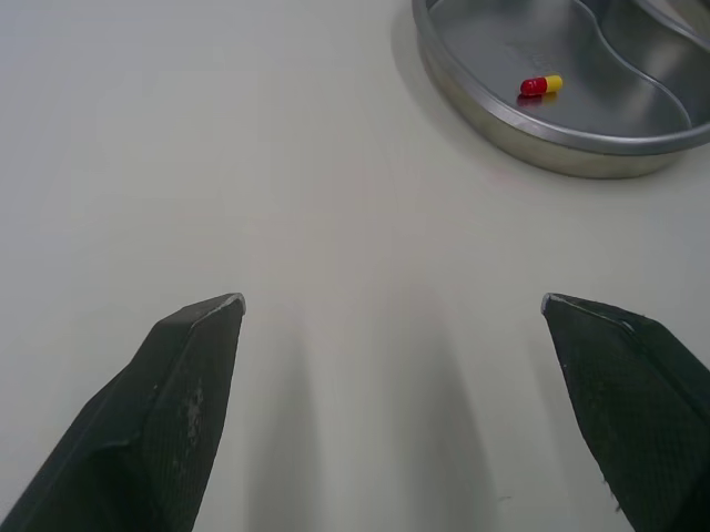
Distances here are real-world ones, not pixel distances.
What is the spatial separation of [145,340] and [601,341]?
8.0cm

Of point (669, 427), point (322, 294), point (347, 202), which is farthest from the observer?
point (347, 202)

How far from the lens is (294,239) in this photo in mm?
159

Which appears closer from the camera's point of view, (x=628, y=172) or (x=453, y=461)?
(x=453, y=461)

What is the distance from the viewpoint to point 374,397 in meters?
0.130

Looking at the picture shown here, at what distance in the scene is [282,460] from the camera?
121mm

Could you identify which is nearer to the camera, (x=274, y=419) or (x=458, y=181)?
(x=274, y=419)

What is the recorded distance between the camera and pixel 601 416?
7.8cm

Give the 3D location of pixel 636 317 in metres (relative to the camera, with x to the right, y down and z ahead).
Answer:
(0.049, 0.009, 0.077)

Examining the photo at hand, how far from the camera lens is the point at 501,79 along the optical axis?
0.209m

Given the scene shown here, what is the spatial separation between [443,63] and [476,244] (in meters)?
0.083

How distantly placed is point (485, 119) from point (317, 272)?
3.69 inches

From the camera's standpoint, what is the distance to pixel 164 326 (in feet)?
0.246

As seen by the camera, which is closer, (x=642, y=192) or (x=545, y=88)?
(x=642, y=192)

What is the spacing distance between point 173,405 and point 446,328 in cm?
9.5

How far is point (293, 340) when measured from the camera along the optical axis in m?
0.139

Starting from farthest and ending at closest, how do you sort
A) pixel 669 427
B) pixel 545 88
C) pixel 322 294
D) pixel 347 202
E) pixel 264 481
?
1. pixel 545 88
2. pixel 347 202
3. pixel 322 294
4. pixel 264 481
5. pixel 669 427

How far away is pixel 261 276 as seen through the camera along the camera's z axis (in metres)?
0.151

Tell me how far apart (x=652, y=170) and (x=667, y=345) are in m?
0.133

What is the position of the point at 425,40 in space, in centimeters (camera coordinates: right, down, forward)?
(3.0, -10.1, 19.3)

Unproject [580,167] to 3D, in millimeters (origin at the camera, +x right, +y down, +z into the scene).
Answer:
(87, -39, 170)

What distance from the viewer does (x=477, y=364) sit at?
0.134m

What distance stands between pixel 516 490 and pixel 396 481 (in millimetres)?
32
